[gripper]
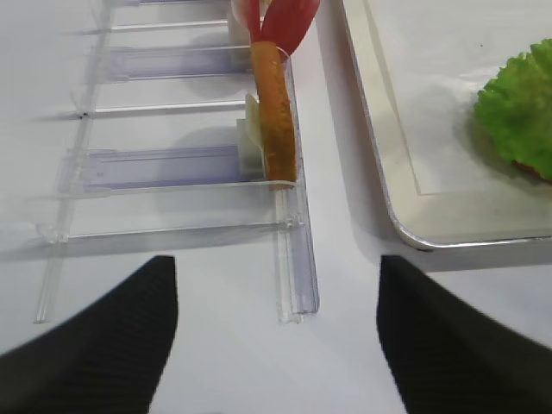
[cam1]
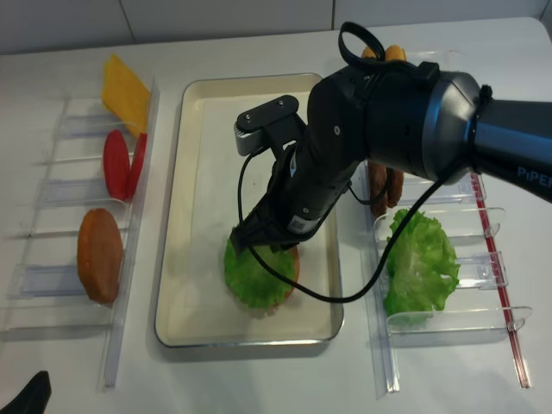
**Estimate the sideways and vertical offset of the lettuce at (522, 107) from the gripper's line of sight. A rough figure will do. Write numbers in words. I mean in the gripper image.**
fifteen centimetres right; two centimetres up

